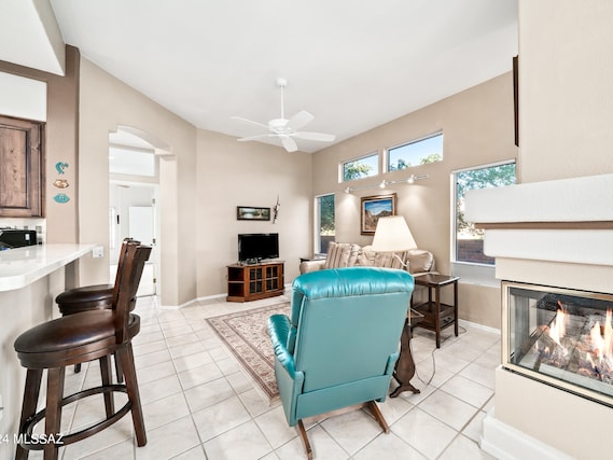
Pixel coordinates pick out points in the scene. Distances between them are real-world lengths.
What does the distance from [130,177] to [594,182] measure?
5816 mm

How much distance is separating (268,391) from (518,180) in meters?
2.36

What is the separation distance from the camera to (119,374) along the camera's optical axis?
1.92 metres

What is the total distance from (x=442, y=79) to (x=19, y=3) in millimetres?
3934

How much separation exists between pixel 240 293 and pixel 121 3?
407cm

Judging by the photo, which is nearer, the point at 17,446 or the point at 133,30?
the point at 17,446

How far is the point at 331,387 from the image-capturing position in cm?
150

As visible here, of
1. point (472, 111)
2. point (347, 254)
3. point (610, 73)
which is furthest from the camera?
point (347, 254)

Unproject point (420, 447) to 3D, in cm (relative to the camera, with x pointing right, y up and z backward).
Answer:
(70, -132, -152)

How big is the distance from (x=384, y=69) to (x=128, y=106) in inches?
128

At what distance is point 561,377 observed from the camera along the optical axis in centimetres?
130

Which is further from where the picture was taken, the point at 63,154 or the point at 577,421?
the point at 63,154

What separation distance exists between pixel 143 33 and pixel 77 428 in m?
3.30

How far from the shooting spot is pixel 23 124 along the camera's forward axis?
2518 mm

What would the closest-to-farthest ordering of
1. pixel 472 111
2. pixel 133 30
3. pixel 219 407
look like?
pixel 219 407 < pixel 133 30 < pixel 472 111

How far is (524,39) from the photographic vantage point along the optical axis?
1.42m

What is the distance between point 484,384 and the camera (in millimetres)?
2132

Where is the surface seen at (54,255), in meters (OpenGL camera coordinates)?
(-1.51, -0.16, -1.58)

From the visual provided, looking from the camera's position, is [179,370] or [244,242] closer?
[179,370]

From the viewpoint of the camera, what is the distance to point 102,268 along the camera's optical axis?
9.78 feet

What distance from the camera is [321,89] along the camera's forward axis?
346 centimetres

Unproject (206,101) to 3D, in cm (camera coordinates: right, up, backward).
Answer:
(-147, 190, -382)

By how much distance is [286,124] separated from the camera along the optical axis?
3024 millimetres
